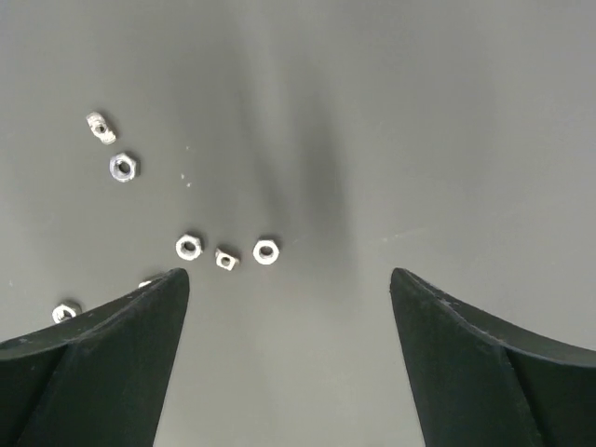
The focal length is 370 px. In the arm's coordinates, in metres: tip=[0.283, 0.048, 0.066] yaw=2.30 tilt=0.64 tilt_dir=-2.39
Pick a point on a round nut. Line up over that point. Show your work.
Round nut: at (265, 251)
Going straight down, the gripper lands at: (291, 241)
Gap right in the picture ≈ -0.014 m
Gap up in the picture ≈ -0.007 m
Picture right, in the arm's axes = (cos(yaw), sin(yaw)) = (cos(2.30), sin(2.30)) = (-0.666, 0.746)
Picture up, in the arm's axes = (-sin(yaw), cos(yaw)) = (-0.746, -0.666)
Move = gap right * picture right + gap up * picture up = -0.014 * (-0.666, 0.746) + (-0.007) * (-0.746, -0.666) = (0.015, -0.006) m
New position = tip + move = (0.283, 0.048) + (0.015, -0.006) = (0.298, 0.042) m
Distance to move = sqrt(0.015^2 + (-0.006)^2) = 0.016 m
Already lined up (within 0.02 m)? 0.016 < 0.02, so yes
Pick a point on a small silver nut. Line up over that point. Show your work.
Small silver nut: at (189, 249)
Going straight down, the gripper lands at: (291, 241)
Gap right in the picture ≈ -0.056 m
Gap up in the picture ≈ -0.006 m
Picture right, in the arm's axes = (cos(yaw), sin(yaw)) = (cos(2.30), sin(2.30)) = (-0.666, 0.746)
Picture up, in the arm's axes = (-sin(yaw), cos(yaw)) = (-0.746, -0.666)
Move = gap right * picture right + gap up * picture up = -0.056 * (-0.666, 0.746) + (-0.006) * (-0.746, -0.666) = (0.042, -0.038) m
New position = tip + move = (0.283, 0.048) + (0.042, -0.038) = (0.325, 0.010) m
Distance to move = sqrt(0.042^2 + (-0.038)^2) = 0.057 m
Already lined up (within 0.02 m)? 0.057 >= 0.02, so no
